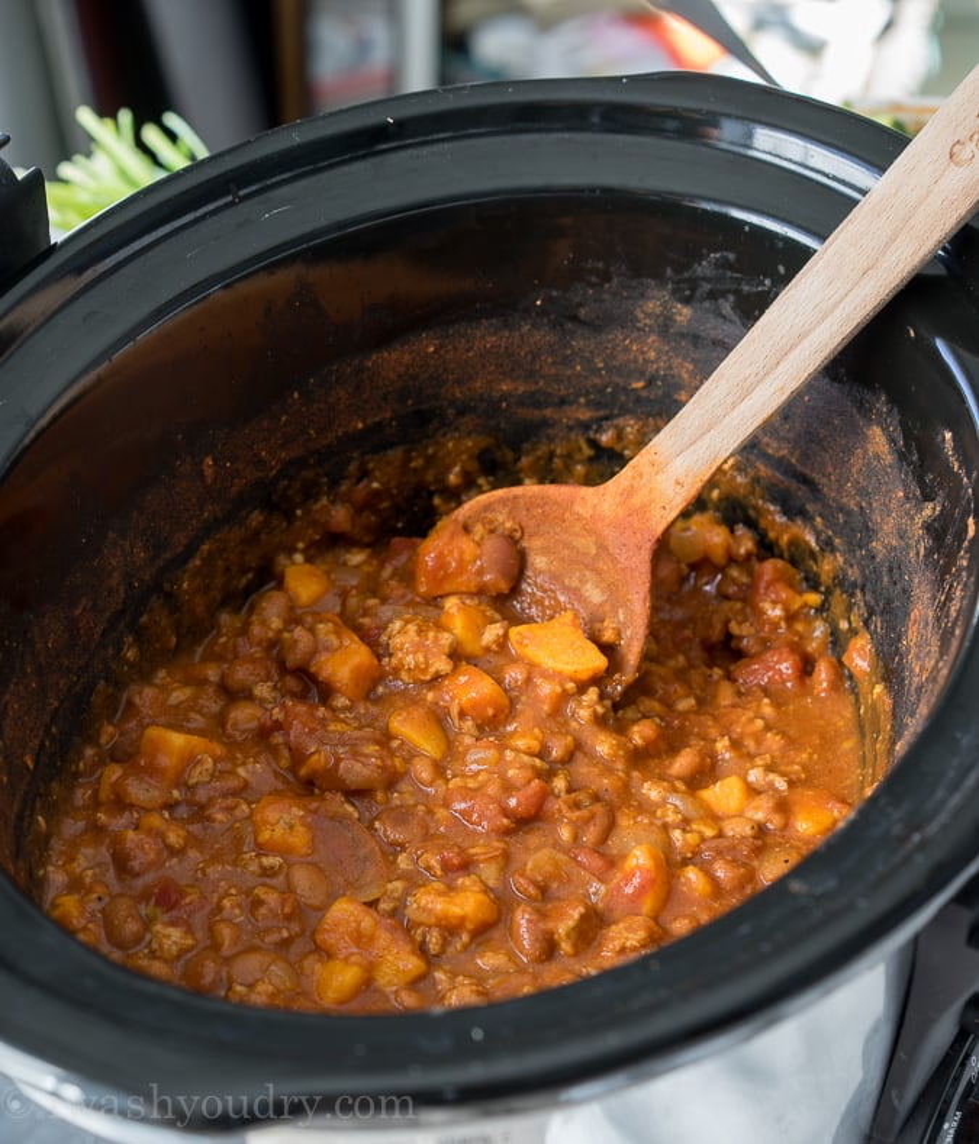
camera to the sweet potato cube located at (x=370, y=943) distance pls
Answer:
About 488 mm.
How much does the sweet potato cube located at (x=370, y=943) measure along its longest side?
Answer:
About 29 mm.
